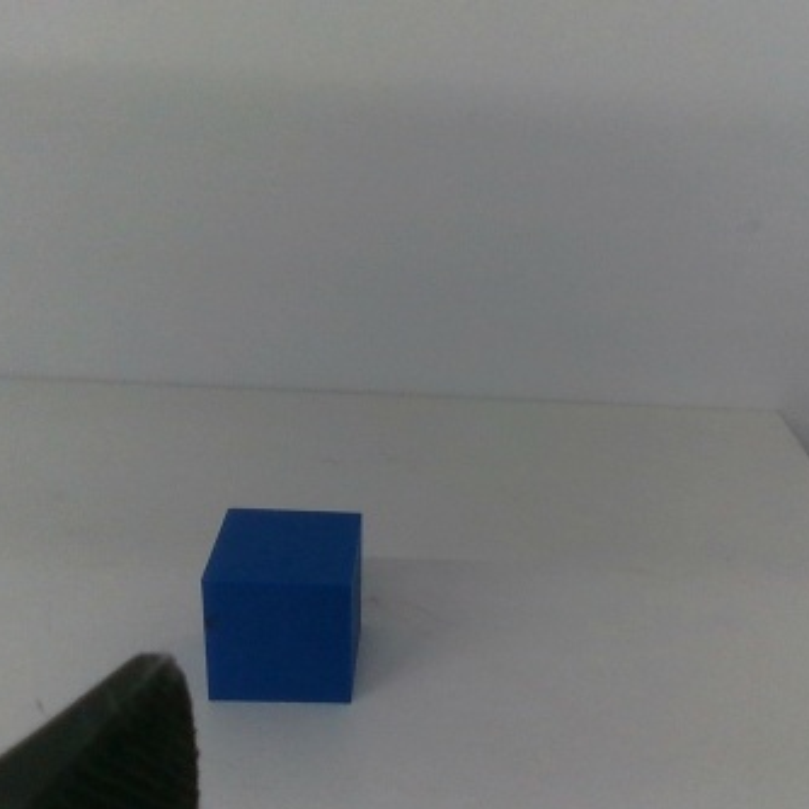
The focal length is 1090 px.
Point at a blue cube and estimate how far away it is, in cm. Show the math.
Pixel: (284, 570)
Endpoints: (280, 512), (280, 701)
Size in the image = 701 - 512 = 189 px
Actual size ≈ 6.9 cm
Depth = focal length * actual size / size in the image = 1090 * 6.9 / 189 = 39.8 cm
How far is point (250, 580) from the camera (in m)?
0.370
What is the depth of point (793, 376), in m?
0.662
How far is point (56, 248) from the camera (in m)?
0.626
